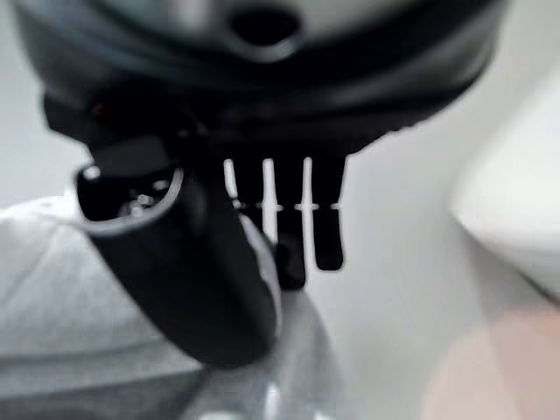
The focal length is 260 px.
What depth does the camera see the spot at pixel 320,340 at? Somewhere near 128 millimetres.
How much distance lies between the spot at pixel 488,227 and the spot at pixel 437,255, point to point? They're about 119 millimetres apart.
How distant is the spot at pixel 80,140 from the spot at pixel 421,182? About 488 millimetres, straight-line.
